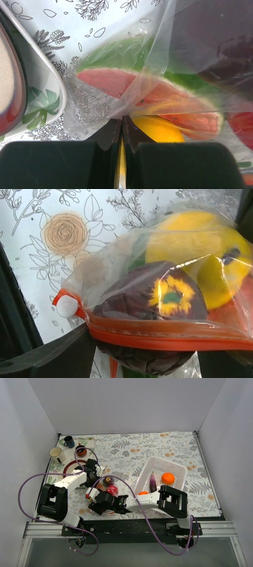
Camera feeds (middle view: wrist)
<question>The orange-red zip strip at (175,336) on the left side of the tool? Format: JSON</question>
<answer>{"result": false}</answer>
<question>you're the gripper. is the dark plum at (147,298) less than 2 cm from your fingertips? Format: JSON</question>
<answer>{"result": false}</answer>
